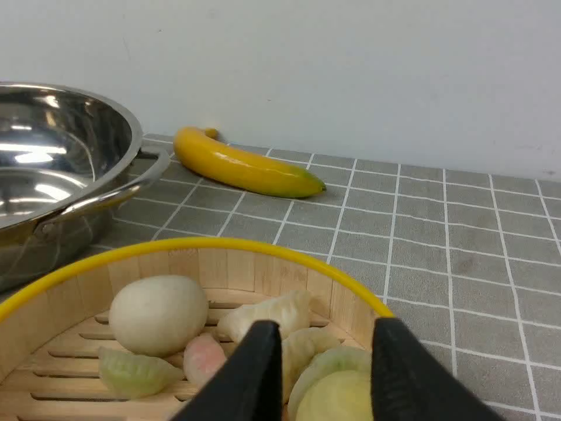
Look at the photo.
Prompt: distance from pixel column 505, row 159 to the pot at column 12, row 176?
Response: 17.7 in

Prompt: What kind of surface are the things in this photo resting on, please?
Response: They are resting on a grey tiled surface with pale grout lines.

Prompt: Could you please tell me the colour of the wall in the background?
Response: White or pale grey

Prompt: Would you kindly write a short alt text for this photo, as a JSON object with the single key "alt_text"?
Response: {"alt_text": "A round slatted basket holding several pale food-like items, with a shiny metal bowl-shaped vessel and a curved yellow object behind it on grey tiles, and dark gripper fingers in the foreground."}

